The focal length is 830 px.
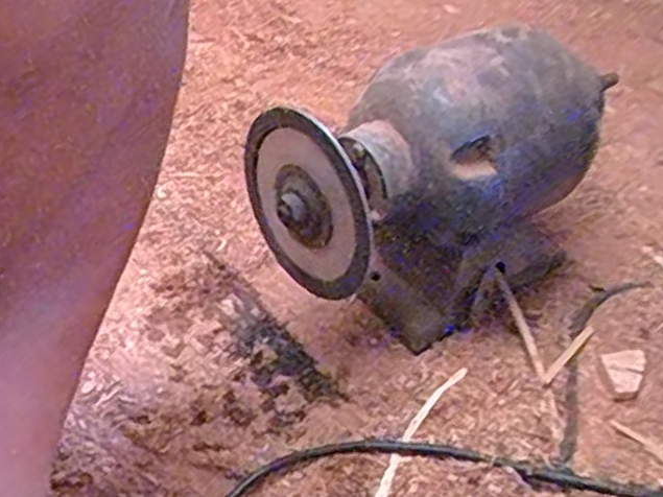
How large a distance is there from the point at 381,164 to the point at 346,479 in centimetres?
19.8

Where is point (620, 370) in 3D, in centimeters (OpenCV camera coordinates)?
(21.7, 9.1, 62.7)

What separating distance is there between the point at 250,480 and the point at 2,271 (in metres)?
0.26

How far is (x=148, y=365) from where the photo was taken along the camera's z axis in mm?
575

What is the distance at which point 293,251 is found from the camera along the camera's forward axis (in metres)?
0.54

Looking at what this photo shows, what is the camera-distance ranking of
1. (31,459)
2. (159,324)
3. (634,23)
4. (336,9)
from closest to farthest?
(31,459)
(159,324)
(336,9)
(634,23)

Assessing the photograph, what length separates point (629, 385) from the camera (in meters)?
0.62

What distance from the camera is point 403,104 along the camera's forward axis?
54.5cm

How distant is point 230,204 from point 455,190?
0.23 meters

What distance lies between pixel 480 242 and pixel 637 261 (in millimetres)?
218

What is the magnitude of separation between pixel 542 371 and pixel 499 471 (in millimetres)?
114

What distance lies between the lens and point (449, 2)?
110.5cm

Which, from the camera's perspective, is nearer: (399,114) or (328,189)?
(328,189)

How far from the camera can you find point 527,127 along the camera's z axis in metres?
0.55

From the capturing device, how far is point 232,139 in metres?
0.78

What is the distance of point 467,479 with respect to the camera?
51.9 cm

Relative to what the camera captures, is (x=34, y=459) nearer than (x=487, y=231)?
Yes

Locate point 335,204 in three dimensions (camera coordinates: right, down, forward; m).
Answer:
(0.002, -0.026, 0.487)

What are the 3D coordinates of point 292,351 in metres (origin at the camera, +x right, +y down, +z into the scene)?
(-0.028, 0.074, 0.598)

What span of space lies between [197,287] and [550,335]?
270mm

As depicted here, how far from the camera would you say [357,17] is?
39.67 inches

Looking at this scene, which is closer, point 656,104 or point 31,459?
point 31,459

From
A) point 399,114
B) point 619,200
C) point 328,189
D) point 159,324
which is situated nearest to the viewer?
point 328,189
